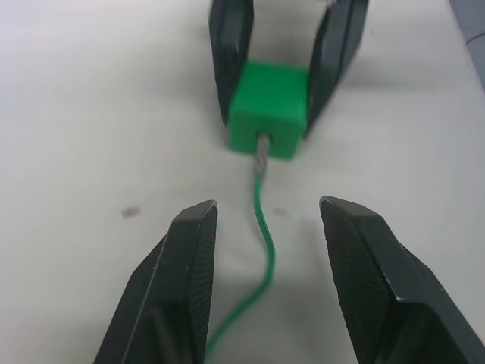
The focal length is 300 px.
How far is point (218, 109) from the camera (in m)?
0.14
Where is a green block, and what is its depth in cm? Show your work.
Position in the image: (268, 105)
Endpoints: (231, 104), (306, 115)
Span in pixels = √((306 − 231)² + (115 − 104)²) = 76 px
Physical span ≈ 2.8 cm
Depth = focal length × physical span ÷ span in pixels = 300 × 2.8 ÷ 76 = 11.1 cm
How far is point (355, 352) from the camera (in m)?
0.07
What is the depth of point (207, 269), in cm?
7.7
